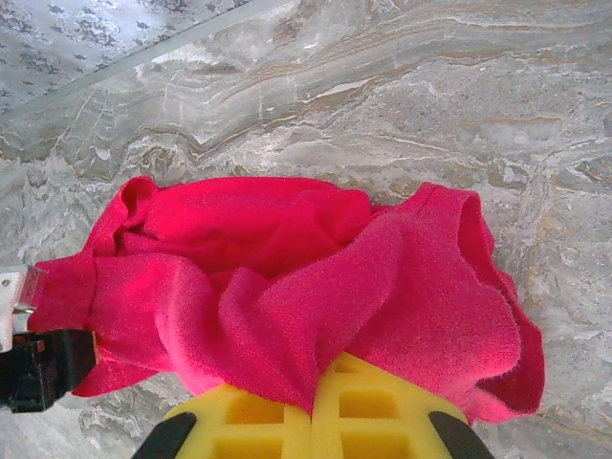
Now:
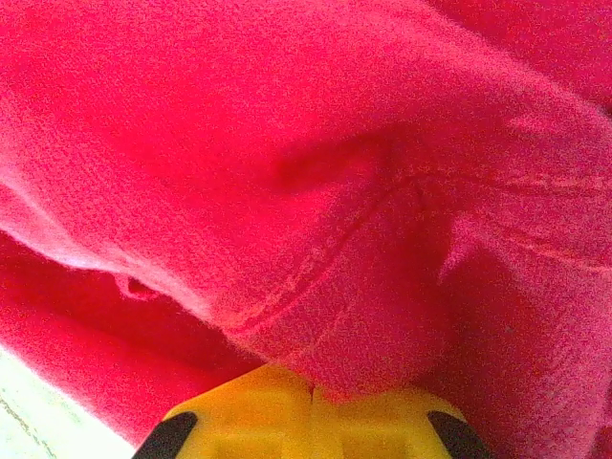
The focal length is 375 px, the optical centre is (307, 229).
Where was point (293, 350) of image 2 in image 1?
moved
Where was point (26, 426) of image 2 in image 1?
out of view
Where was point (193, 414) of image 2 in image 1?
on the gripper
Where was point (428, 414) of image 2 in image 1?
on the gripper
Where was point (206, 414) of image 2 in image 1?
on the gripper
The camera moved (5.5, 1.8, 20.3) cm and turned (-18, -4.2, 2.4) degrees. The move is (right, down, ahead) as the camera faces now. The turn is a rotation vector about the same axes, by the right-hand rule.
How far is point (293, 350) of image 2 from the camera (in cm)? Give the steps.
In image 1: it moved, so can't triangulate
Depth ≈ 6.3 cm
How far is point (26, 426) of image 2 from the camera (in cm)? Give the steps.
In image 1: out of view, so can't triangulate
Depth ≈ 28.4 cm
